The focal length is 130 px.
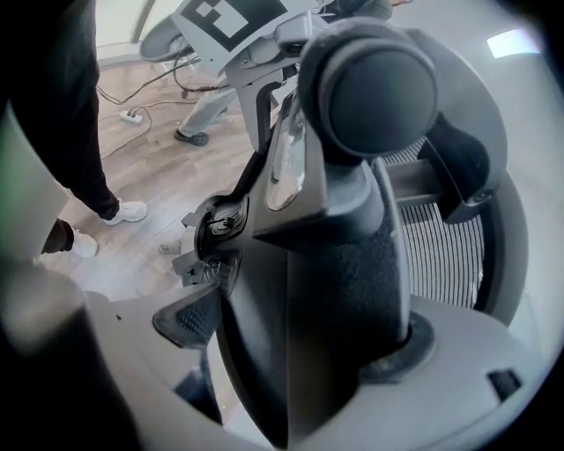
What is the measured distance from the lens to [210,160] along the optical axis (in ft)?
3.10

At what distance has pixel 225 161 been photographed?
1053mm

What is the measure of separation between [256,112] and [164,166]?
98.5 centimetres

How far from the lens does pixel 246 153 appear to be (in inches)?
49.33

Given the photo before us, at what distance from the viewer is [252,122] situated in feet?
0.44

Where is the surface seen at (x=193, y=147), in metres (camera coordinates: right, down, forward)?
(-0.703, -0.597, 0.844)

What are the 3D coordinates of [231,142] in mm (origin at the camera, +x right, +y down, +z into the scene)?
(-500, -790, 1127)

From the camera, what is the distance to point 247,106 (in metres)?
0.12

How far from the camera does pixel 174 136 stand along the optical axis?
2.382 ft

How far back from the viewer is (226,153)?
107.9 centimetres

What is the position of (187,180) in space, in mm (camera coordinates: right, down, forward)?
(-674, -305, 795)

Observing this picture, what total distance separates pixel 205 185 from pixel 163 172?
1.034ft

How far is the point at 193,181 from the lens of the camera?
2.721 feet

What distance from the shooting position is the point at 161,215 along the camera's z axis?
0.65 metres
